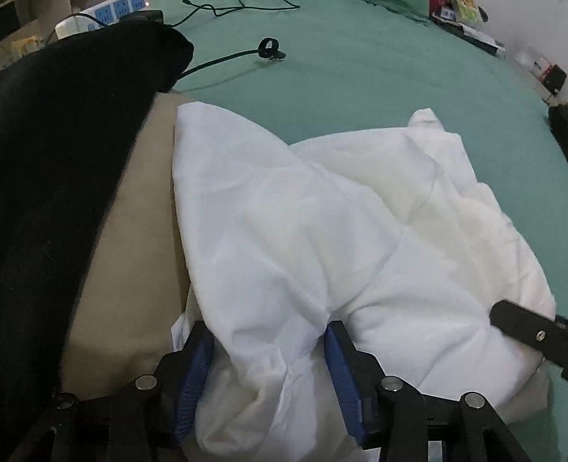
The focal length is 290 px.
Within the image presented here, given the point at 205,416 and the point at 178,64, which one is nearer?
the point at 205,416

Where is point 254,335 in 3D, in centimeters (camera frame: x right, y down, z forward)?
(-1.0, 3.5, 9.4)

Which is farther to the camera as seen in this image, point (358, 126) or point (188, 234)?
point (358, 126)

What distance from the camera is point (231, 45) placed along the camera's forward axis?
327mm

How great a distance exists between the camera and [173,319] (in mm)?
97

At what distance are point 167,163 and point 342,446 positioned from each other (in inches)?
5.53

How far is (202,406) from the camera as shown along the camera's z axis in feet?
0.279

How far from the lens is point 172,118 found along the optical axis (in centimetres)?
13.2

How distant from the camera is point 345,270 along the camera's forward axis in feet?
0.397

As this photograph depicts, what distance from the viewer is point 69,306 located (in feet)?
0.234

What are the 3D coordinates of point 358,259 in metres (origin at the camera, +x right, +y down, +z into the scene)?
(0.033, 0.012, 0.125)

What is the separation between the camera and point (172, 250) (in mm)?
105

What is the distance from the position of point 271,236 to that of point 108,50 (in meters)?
0.126

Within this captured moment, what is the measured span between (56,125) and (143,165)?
0.142ft

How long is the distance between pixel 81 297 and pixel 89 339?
1.4cm

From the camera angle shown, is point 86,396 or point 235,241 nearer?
point 86,396

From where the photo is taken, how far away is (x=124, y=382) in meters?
0.074

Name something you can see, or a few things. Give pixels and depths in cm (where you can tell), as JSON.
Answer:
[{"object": "tan cloth", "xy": [122, 283], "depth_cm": 8.6}, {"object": "black garment", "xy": [13, 208]}, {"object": "green bed", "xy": [366, 71], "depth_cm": 34.1}, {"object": "white garment", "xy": [366, 236], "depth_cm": 13.1}]
